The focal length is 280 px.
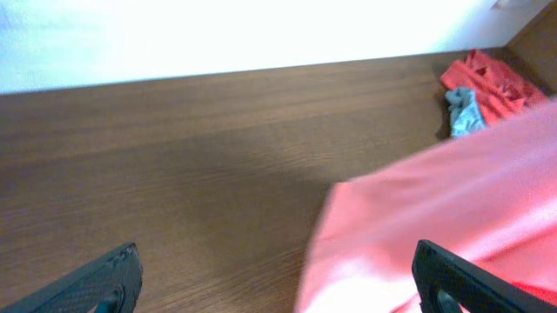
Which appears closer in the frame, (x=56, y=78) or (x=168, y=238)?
(x=168, y=238)

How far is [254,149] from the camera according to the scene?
50.7cm

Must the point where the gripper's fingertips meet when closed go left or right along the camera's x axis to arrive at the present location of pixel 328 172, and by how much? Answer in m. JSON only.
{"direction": "right", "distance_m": 0.089}

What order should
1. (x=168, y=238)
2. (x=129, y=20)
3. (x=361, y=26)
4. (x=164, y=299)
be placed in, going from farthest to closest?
(x=361, y=26)
(x=129, y=20)
(x=168, y=238)
(x=164, y=299)

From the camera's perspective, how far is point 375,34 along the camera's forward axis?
2.125ft

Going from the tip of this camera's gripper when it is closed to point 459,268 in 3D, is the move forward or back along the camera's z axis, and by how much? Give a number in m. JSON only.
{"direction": "back", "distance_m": 0.022}

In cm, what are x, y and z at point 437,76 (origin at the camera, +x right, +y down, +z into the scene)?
(40.9, -20.8, 72.9)

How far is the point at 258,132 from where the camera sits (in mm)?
528

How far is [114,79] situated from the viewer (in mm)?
518

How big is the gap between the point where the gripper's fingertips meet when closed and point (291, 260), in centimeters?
34.5

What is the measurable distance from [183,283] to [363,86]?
0.54 metres

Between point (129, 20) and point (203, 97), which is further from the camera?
point (203, 97)

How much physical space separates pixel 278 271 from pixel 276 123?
0.27 meters

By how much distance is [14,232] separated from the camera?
14.52 inches

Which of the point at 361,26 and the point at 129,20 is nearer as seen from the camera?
the point at 129,20

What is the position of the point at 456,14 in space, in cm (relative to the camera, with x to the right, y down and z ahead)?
(43.1, -34.8, 68.2)

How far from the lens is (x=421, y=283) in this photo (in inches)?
3.58

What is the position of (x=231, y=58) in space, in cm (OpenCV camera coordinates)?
(-9.7, -19.9, 57.0)

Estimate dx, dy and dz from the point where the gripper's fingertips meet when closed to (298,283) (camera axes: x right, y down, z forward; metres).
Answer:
(0.028, 0.147, 0.309)

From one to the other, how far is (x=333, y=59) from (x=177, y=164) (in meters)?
0.44

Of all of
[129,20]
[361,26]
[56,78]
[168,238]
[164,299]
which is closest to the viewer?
[164,299]

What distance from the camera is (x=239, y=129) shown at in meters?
0.52

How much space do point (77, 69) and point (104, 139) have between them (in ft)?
0.44

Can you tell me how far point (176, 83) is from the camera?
1.803 ft

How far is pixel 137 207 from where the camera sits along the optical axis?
16.35 inches

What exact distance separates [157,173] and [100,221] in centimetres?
10.2

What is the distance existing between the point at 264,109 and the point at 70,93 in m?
0.34
